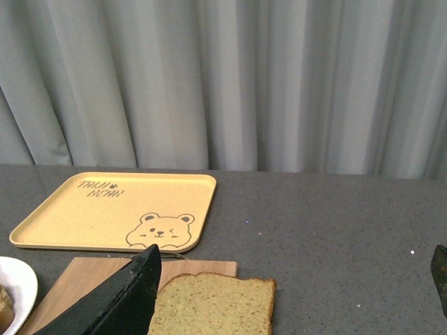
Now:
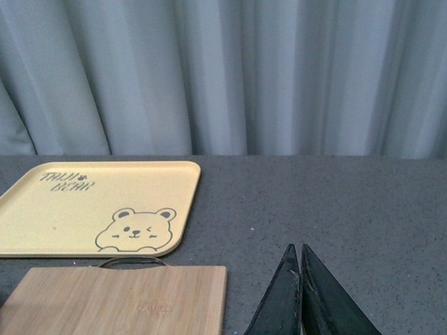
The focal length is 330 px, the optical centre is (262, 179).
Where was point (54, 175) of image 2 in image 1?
[89, 183]
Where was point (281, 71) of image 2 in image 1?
[289, 99]
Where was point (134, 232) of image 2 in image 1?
[158, 233]
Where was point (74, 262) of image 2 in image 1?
[109, 255]
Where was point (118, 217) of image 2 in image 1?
[145, 219]
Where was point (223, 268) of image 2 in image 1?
[234, 263]
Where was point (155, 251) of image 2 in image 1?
[177, 248]
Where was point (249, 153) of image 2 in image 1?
[259, 170]
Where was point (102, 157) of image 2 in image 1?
[130, 169]
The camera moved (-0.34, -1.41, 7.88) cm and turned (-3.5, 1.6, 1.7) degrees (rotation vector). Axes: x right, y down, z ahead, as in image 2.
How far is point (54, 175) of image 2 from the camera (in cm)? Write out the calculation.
Same point in image 1: (89, 183)
Lens distortion: small
Corrected for the turn = (89, 183) rotated by (3.5, -1.6, -1.7) degrees = (77, 168)
Shift in x = 77 − 54 = 23 px
Pixels from centre = 77 − 262 = -185 px
Depth = (focal length × move right − pixels from centre × move ahead) / shift = (330 × (-0.34) − (-185) × 7.88) / 23 = (-112.2 − (-1457.8)) / 23 = 1345.6 / 23 = 58.5 cm
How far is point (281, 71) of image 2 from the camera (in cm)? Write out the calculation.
Same point in image 1: (289, 99)
Lens distortion: small
Corrected for the turn = (289, 99) rotated by (3.5, -1.6, -1.7) degrees = (277, 77)
Shift in y = 77 − 71 = 6 px, too small to triangulate
Depth ≈ 57.8 cm
